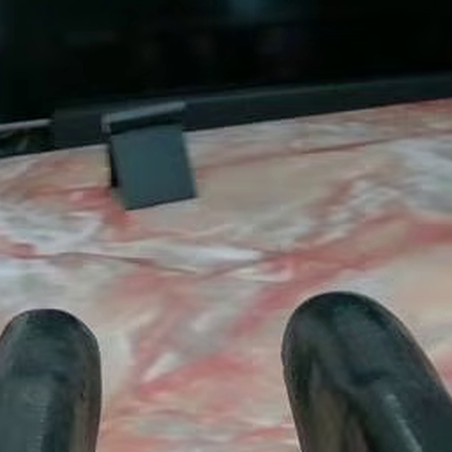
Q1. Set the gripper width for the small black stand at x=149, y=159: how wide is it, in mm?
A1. 67

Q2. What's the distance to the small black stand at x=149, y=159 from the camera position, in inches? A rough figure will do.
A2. 24

